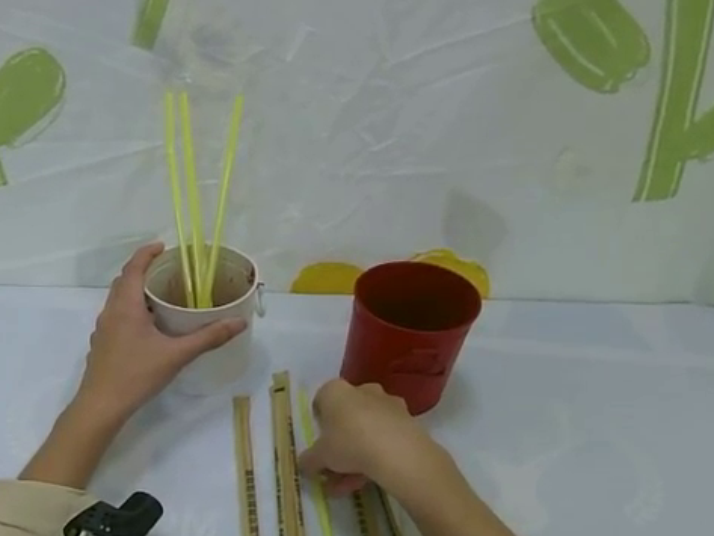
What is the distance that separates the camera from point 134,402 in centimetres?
46.7

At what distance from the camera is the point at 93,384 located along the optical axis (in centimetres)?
47.2

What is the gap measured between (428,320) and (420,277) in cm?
4.4

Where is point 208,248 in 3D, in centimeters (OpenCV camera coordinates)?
(-12.3, -1.9, 58.3)

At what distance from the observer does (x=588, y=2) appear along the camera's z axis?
2.001 feet

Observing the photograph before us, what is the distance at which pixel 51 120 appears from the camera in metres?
0.593

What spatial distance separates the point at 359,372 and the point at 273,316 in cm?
17.8

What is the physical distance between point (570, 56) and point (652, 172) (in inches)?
5.95

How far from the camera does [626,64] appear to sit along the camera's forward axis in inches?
25.30

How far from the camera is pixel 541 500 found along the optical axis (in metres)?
0.562

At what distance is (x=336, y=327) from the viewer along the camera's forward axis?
28.06 inches

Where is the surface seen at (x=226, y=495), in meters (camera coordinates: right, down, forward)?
(-0.098, 0.192, 0.515)

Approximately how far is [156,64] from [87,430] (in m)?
0.334

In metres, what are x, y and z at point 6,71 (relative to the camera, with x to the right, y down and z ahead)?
(-0.285, -0.180, 0.562)

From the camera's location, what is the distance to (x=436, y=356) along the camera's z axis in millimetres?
555

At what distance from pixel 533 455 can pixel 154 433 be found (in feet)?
1.018

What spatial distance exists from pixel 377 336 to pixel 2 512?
30.0 centimetres

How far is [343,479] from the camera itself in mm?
537
